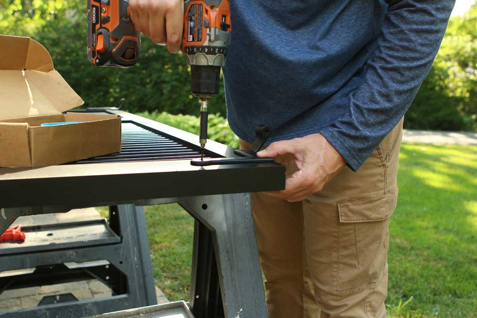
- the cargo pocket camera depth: 5.2 ft
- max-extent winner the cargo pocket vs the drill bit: the cargo pocket
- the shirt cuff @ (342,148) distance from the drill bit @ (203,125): 0.9 ft
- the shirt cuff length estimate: 0.3 ft
